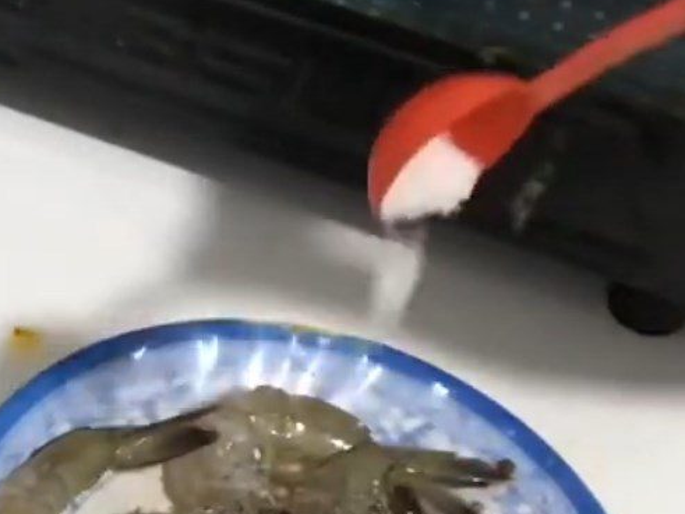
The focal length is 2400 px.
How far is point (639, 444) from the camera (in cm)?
79.1
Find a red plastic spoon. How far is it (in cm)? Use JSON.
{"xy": [500, 115], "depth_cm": 64.3}
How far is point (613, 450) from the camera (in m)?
0.788
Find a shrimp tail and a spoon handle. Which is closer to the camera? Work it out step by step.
Shrimp tail: at (449, 467), depth ≈ 73.0 cm
Spoon handle: at (622, 45), depth ≈ 58.8 cm
Compare the depths: 58.8 < 73.0
Closer to the camera: spoon handle
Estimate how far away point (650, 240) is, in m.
0.749
